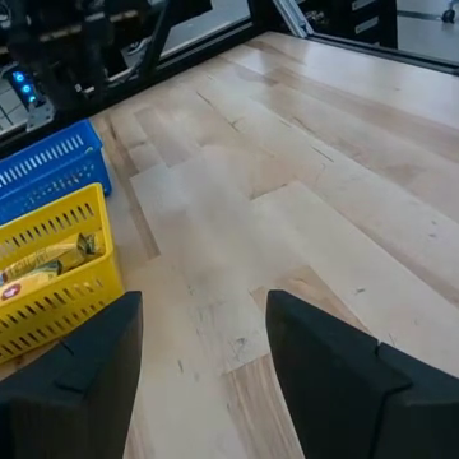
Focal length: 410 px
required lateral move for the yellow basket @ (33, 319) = left
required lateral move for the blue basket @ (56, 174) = left
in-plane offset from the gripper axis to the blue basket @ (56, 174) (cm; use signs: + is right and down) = -12, 3
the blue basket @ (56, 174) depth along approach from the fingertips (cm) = 31
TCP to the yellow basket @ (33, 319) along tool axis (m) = 0.15
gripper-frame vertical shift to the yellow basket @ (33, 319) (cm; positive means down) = 10
